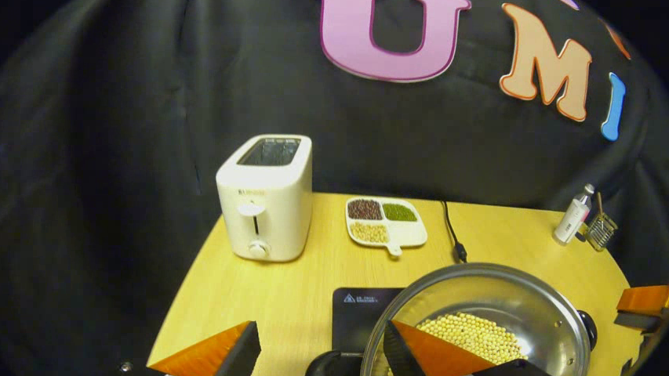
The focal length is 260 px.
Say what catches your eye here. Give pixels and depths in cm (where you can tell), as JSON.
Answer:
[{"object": "white toaster", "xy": [265, 198], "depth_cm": 26.4}, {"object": "steel pot", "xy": [525, 306], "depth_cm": 17.7}, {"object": "black induction cooktop", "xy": [357, 312]}]

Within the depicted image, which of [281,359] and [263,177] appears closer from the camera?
[281,359]

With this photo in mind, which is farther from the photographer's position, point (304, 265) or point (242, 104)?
point (242, 104)

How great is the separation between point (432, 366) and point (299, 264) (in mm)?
255

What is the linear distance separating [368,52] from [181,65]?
37.2 centimetres

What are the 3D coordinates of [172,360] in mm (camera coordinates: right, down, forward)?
(-70, 81, 65)

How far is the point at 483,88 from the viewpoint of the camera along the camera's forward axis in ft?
1.395

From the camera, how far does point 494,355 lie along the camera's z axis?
0.496ft

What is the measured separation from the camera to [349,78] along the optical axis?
0.444 m

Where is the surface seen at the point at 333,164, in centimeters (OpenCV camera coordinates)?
(-0.1, -5.8, 52.5)

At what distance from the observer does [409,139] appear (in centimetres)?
51.2

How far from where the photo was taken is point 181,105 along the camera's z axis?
0.441 m

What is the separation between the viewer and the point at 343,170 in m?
0.530

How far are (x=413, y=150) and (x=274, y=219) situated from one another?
1.206 feet

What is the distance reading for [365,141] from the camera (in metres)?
0.511

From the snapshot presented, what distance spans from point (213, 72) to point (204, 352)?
1.705 feet

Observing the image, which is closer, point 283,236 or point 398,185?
point 283,236

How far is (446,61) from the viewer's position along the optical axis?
15.40 inches
